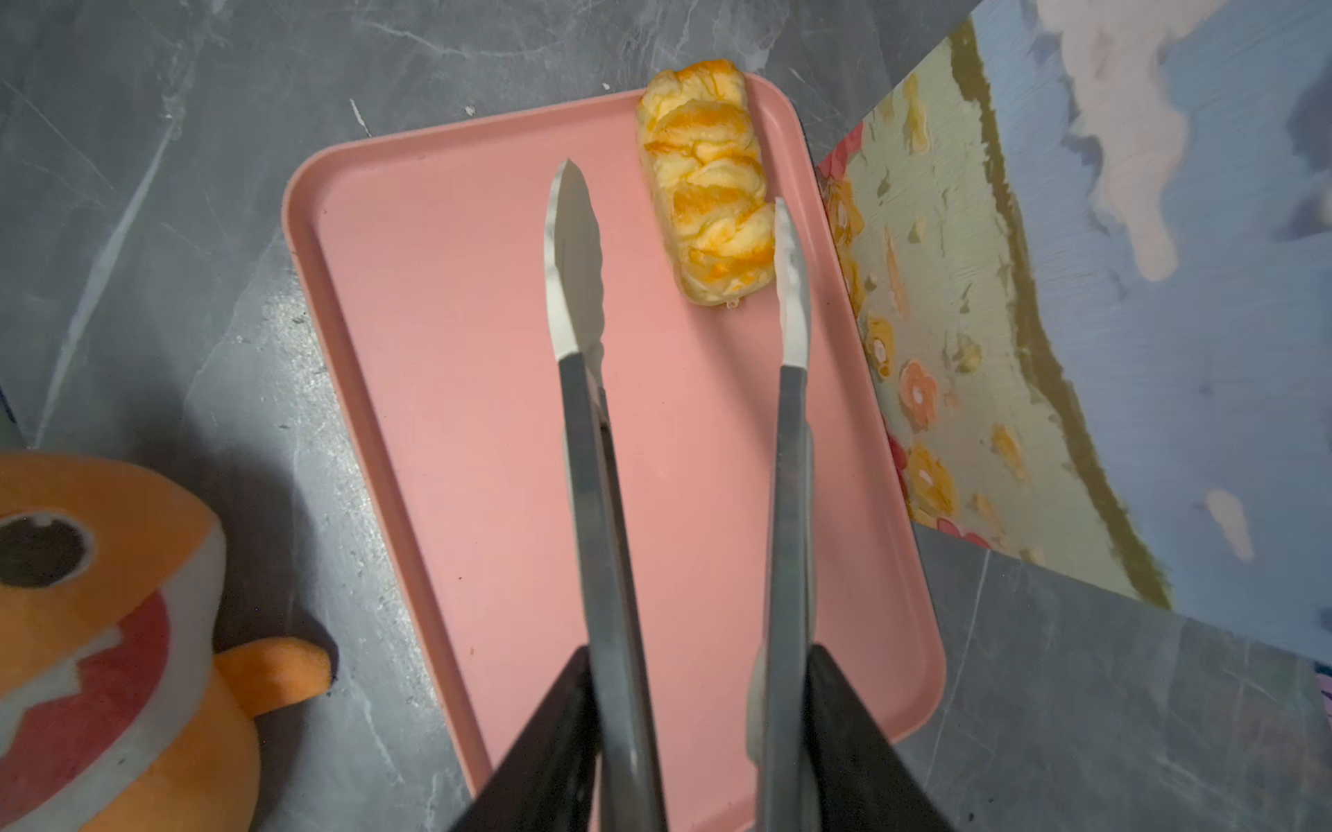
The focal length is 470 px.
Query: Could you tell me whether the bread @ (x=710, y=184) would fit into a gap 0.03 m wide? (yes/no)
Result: no
